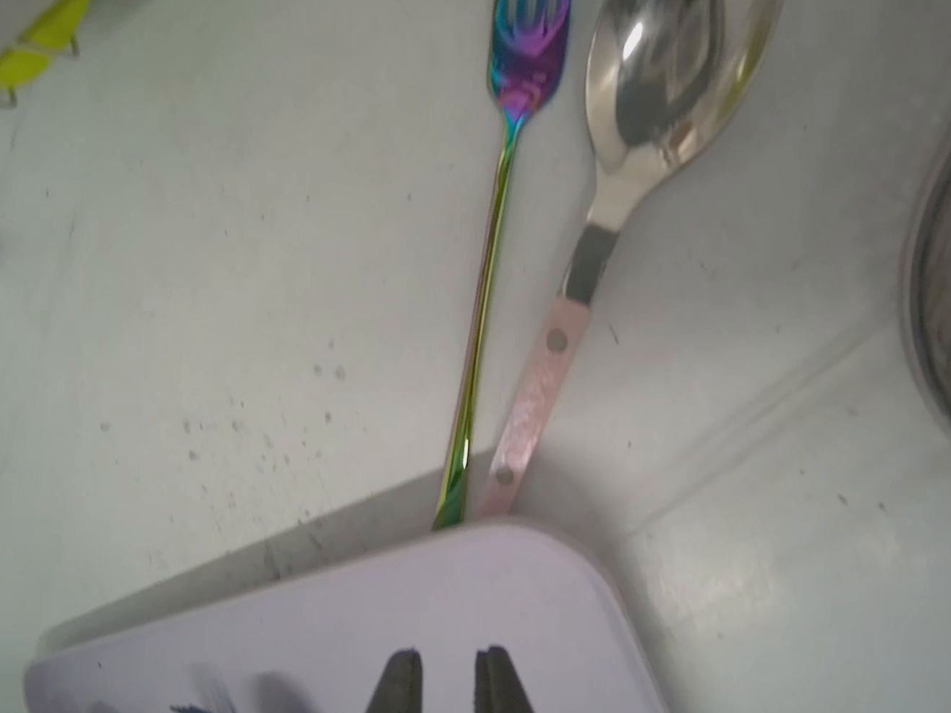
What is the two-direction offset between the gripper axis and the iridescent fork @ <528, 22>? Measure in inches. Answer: Right 0.8 inches, then up 4.6 inches.
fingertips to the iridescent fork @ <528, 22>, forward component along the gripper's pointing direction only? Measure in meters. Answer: 0.114 meters.
